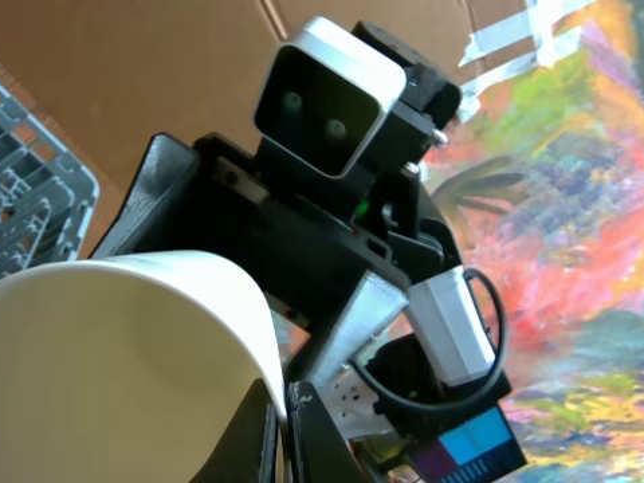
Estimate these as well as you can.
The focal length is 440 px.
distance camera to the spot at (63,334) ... 10.7 centimeters
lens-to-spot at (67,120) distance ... 75.9 centimeters
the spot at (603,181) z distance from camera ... 123.3 centimeters
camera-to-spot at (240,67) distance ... 78.0 centimeters
